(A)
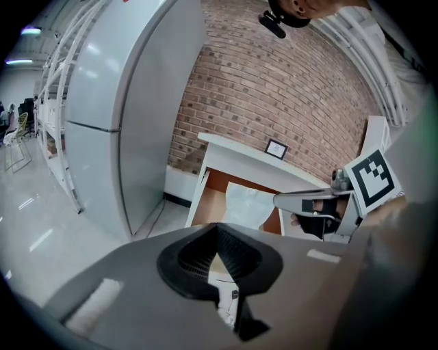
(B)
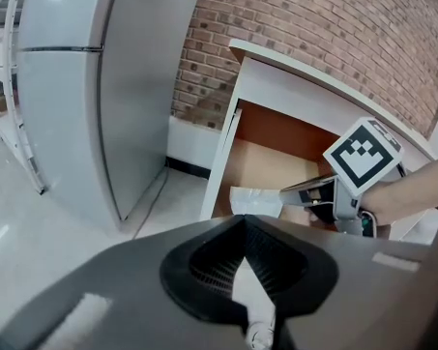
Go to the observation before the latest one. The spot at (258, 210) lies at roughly 0.19 m from the camera.
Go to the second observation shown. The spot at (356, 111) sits 0.20 m from the camera.
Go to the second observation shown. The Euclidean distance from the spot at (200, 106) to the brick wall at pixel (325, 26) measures 0.86 m.
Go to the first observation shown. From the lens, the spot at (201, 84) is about 0.65 m away.
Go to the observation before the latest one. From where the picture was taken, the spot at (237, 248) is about 0.07 m away.
